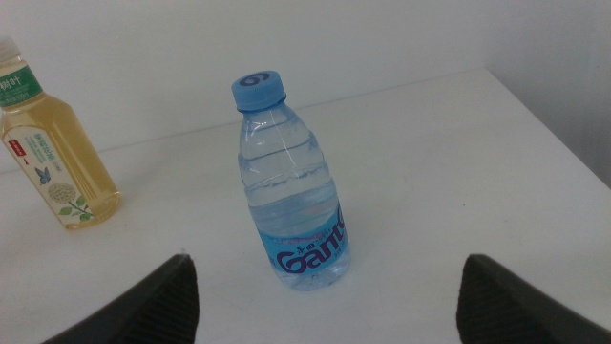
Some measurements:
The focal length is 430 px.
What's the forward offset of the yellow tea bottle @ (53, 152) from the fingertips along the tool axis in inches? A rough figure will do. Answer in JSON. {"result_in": 12}
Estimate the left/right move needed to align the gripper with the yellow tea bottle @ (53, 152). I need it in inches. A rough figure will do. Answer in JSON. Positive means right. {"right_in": -10}
